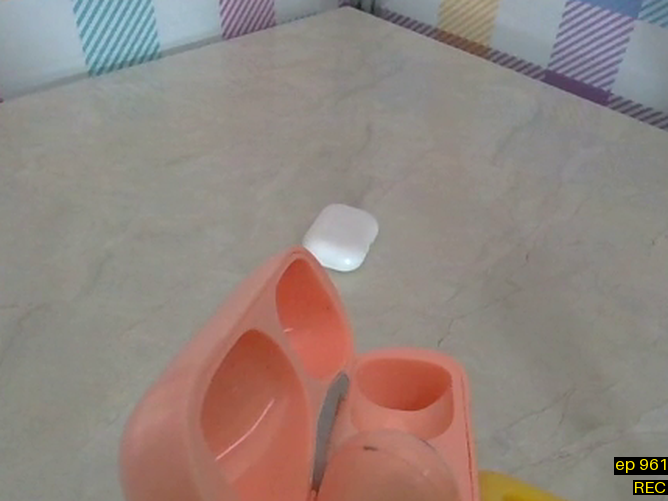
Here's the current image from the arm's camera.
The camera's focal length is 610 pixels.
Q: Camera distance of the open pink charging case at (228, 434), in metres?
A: 0.067 m from the camera.
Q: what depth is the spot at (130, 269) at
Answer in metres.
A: Roughly 0.414 m.
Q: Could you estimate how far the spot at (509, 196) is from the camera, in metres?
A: 0.509 m from the camera.
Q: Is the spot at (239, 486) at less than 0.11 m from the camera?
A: Yep.
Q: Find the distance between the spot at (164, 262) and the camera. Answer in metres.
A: Estimated at 0.423 m.
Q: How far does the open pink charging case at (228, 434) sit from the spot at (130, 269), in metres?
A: The distance is about 0.368 m.
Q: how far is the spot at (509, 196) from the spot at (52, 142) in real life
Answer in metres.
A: About 0.388 m, straight-line.
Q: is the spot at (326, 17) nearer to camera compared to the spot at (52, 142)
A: Nope.
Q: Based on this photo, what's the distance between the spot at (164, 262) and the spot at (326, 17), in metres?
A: It comes to 0.518 m.
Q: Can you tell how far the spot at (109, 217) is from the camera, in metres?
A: 0.458 m, roughly.
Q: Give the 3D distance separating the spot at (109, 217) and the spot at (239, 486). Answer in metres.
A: Approximately 0.425 m.
